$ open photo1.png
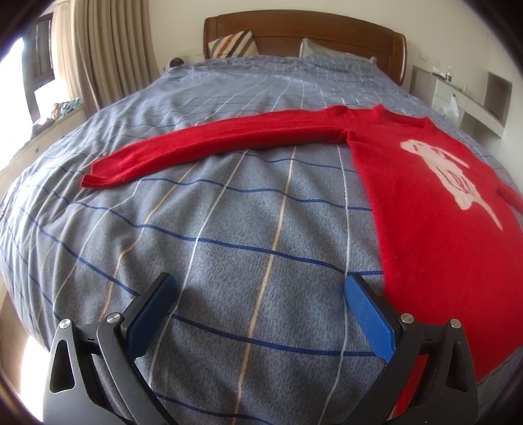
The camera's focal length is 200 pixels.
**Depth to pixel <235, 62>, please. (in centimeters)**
95.6 centimeters

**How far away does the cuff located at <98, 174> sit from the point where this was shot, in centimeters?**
19.2 centimeters

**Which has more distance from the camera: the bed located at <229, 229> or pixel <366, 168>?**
pixel <366, 168>

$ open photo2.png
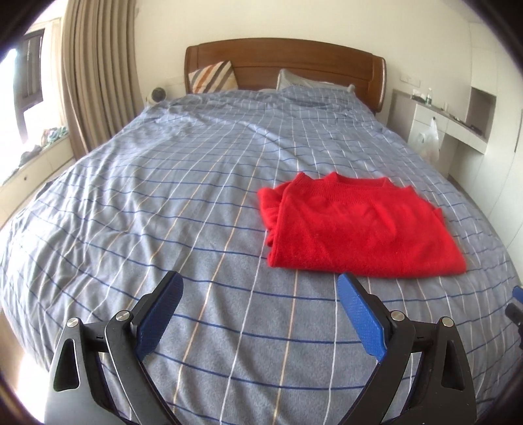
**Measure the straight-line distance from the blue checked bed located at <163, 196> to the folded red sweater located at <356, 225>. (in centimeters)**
34.4 centimeters

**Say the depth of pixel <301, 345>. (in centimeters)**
16.8 centimeters

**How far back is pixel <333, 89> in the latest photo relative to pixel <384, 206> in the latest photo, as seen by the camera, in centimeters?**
89.8 centimeters

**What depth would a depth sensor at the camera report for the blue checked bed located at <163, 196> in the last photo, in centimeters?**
36.4 centimeters

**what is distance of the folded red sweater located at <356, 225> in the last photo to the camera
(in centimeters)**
26.2 centimeters

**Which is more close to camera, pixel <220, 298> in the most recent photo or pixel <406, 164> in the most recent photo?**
pixel <220, 298> in the most recent photo

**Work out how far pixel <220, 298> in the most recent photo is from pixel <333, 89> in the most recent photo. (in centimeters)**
157.2 centimeters

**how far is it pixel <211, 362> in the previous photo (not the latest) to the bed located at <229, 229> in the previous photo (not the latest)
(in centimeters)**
8.2 centimeters

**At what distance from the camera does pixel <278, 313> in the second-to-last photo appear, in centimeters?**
9.3 centimeters

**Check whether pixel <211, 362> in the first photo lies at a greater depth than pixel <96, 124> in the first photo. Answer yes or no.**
no

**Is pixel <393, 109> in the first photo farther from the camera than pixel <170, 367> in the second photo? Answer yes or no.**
yes

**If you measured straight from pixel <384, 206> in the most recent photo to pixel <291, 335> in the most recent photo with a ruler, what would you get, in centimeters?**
28.4 centimeters

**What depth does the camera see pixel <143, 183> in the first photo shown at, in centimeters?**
17.2 centimeters

